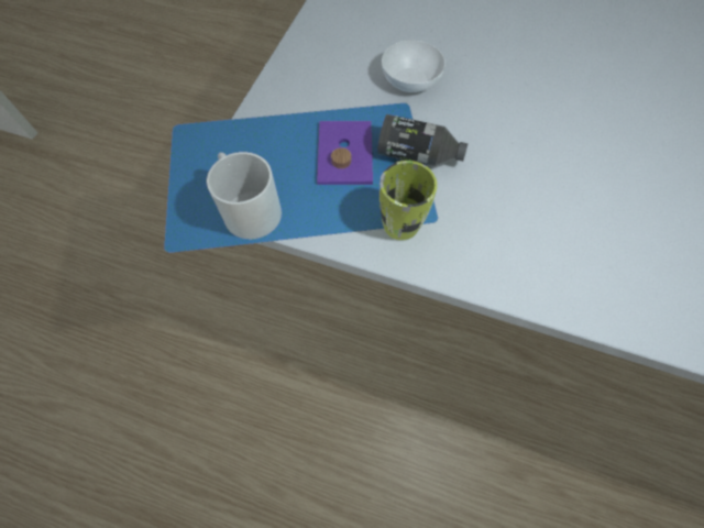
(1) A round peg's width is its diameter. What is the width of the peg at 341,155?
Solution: ~3.3 cm.
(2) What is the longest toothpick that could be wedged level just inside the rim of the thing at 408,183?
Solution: ~7.1 cm.
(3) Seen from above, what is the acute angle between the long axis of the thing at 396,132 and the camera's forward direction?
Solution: ~74 deg.
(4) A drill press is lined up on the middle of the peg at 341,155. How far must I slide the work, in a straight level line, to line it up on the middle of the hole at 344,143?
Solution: ~4.0 cm.
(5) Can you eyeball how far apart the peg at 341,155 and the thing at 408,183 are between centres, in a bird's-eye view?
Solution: ~15.5 cm.
